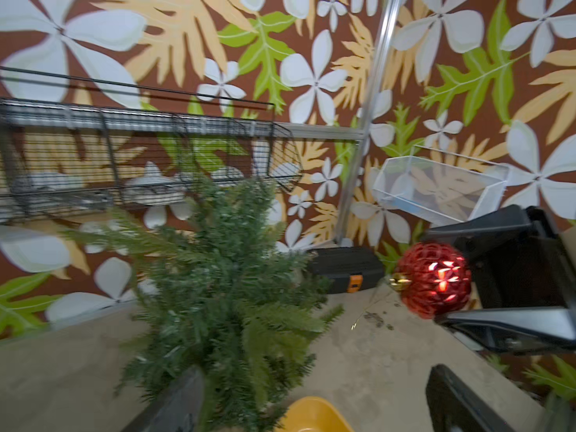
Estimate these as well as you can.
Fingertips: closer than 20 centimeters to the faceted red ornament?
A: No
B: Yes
B
